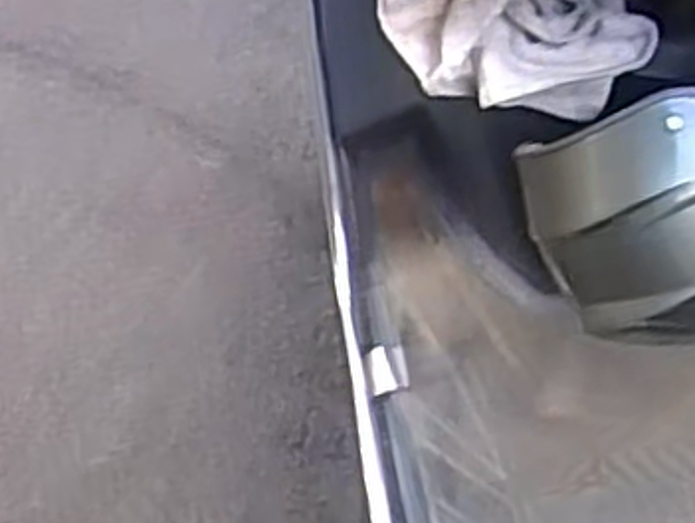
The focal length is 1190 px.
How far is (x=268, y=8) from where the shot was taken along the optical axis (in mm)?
1590

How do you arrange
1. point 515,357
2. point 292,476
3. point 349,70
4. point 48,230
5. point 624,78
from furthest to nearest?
point 48,230 → point 292,476 → point 515,357 → point 349,70 → point 624,78

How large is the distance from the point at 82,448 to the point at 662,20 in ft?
2.86

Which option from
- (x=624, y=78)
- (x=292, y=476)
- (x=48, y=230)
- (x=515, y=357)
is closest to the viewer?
(x=624, y=78)

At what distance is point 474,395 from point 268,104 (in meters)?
0.65

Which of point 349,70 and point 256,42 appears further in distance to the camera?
point 256,42

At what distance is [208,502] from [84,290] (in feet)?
0.98

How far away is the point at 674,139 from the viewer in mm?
665

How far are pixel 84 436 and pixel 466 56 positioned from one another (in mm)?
801

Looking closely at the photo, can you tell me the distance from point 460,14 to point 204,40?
3.069 ft

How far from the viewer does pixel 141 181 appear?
1.48 meters

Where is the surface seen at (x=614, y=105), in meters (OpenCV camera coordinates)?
(0.157, -0.091, 0.694)

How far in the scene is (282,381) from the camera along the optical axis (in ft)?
4.42

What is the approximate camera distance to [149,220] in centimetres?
145.6

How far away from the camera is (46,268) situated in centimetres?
141.7

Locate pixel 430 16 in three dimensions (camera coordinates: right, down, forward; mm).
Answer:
(50, -148, 709)

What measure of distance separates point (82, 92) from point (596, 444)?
2.837ft

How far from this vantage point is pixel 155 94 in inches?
60.70

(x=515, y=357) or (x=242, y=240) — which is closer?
(x=515, y=357)

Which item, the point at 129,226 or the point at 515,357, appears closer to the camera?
the point at 515,357

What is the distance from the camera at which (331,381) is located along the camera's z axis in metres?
1.34

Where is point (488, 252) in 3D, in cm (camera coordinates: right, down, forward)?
(12.4, -0.8, 104.9)

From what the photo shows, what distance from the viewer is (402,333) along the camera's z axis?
1062 mm
